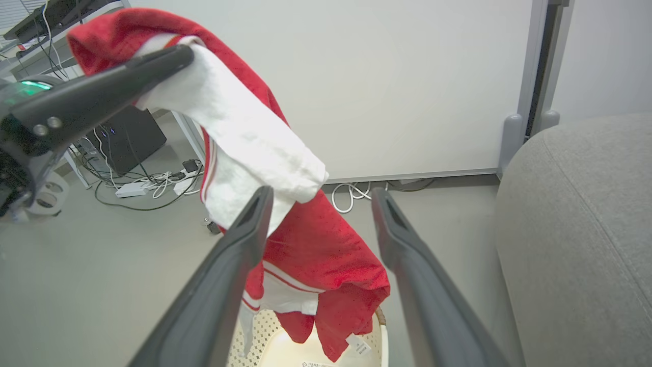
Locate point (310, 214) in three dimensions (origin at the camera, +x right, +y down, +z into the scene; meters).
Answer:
(-0.009, 0.022, 0.163)

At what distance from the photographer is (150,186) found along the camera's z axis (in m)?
1.34

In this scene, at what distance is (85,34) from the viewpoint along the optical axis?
102 mm

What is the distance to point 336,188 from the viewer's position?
3.115 ft

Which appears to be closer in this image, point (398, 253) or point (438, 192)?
point (398, 253)

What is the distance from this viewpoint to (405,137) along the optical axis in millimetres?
717

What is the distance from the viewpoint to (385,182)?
893 millimetres

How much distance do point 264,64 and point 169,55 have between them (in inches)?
24.67

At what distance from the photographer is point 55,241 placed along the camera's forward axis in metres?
1.17

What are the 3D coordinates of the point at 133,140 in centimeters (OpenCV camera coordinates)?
(-126.9, -26.6, 163.6)

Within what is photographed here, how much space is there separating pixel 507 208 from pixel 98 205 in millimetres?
1842

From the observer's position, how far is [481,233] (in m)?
0.65

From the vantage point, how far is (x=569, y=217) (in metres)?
0.27

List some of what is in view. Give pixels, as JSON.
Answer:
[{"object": "small white tag", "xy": [359, 346]}]

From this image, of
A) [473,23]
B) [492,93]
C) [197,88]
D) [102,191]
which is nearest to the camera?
[197,88]

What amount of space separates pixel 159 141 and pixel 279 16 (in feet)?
5.74

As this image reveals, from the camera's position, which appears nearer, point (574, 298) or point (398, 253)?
point (398, 253)

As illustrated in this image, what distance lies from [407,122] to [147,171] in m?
1.63
